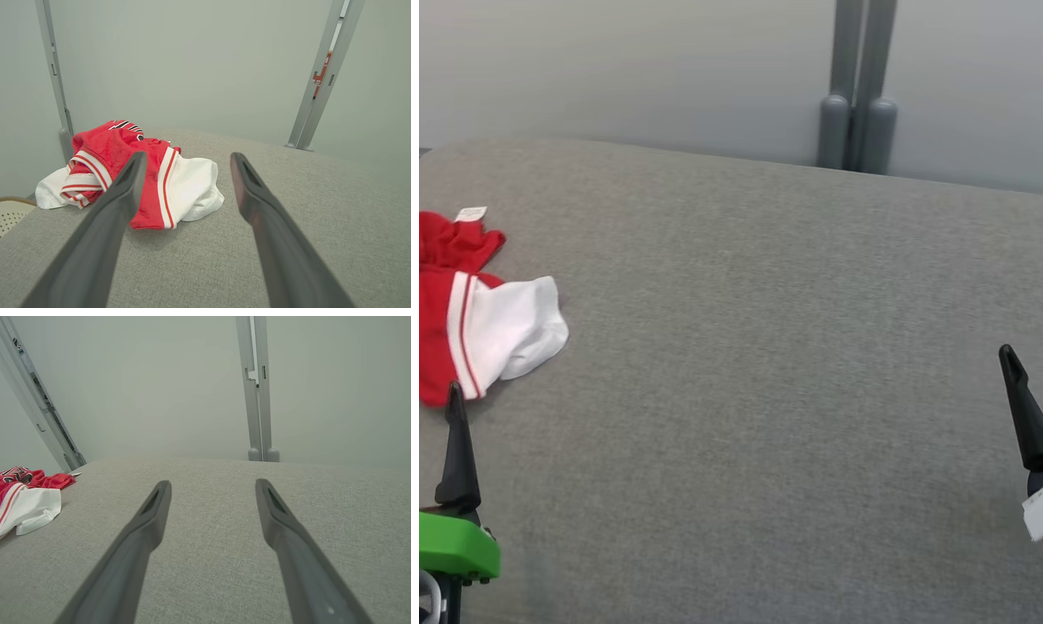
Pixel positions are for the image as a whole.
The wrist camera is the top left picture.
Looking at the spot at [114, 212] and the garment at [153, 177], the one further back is the garment at [153, 177].
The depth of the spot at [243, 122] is 81.9 cm.
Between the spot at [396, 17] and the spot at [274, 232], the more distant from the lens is the spot at [396, 17].
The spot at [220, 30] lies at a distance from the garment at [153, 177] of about 62.4 cm.
